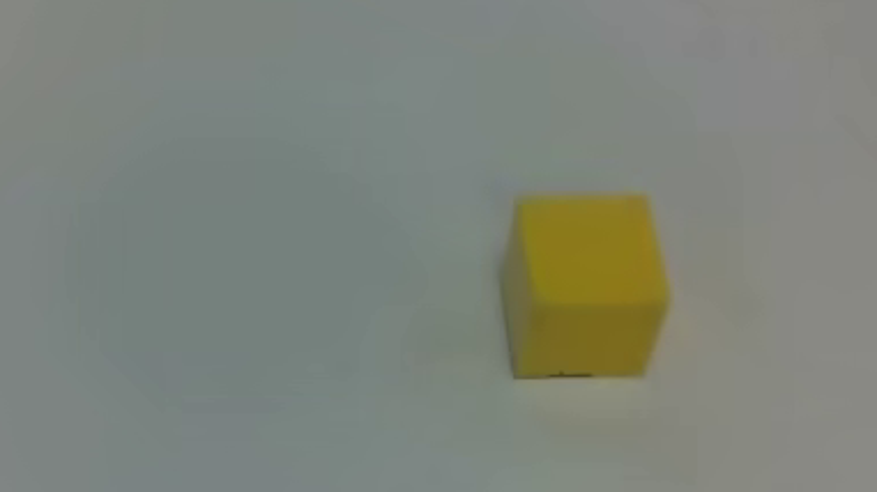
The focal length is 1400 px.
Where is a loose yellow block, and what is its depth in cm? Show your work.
Position in the image: (588, 286)
Opposite edges: (583, 196), (587, 376)
Apparent span = √((587 - 583)² + (376 - 196)²) = 180 px
True span ≈ 5.2 cm
Distance = focal length · true span / apparent span = 1400 · 5.2 / 180 = 40.4 cm
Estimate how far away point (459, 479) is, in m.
0.391
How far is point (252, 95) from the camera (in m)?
0.476
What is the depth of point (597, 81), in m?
0.481
